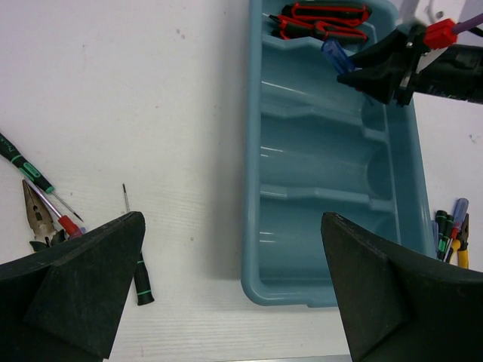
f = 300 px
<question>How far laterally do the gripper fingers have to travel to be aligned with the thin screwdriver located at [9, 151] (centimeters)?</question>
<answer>Around 24.9 cm to the left.</answer>
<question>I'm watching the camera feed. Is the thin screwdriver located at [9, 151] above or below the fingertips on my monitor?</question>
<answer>The thin screwdriver located at [9, 151] appears above the fingertips in the picture.</answer>
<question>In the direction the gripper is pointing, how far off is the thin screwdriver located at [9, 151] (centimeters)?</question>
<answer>Estimated 14.7 cm.</answer>
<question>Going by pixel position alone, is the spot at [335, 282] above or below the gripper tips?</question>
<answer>In the shot, the spot at [335, 282] is below the gripper tips.</answer>
